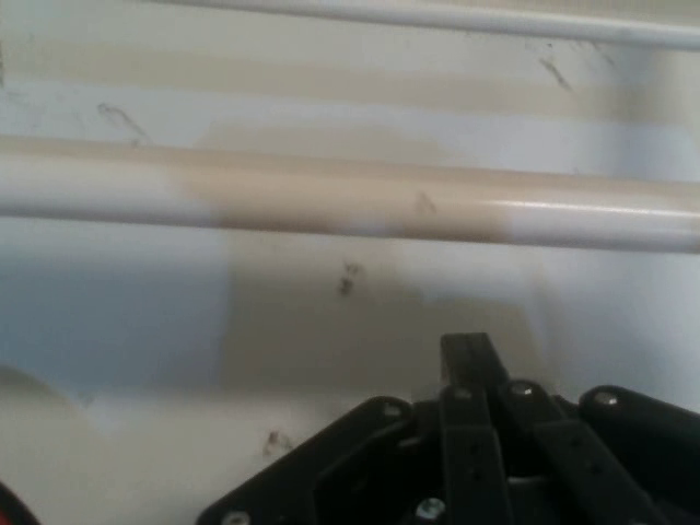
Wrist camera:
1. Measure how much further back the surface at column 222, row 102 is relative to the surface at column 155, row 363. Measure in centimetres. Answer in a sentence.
The depth offset of the surface at column 222, row 102 relative to the surface at column 155, row 363 is 6.3 cm.
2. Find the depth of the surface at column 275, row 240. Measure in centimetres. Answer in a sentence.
The depth of the surface at column 275, row 240 is 28.2 cm.
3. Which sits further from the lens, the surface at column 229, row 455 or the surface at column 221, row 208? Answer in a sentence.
For the surface at column 221, row 208 versus the surface at column 229, row 455, the deeper object is the surface at column 229, row 455.
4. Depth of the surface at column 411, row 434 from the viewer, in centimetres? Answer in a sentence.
Seen from the camera, the surface at column 411, row 434 lies at a depth of 12.9 cm.
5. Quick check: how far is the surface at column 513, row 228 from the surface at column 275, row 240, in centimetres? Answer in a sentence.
The estimated distance from the surface at column 275, row 240 to the surface at column 513, row 228 is 14.2 cm.
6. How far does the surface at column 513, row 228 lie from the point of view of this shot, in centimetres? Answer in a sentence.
In camera coordinates, the surface at column 513, row 228 has a depth of 15.9 cm.
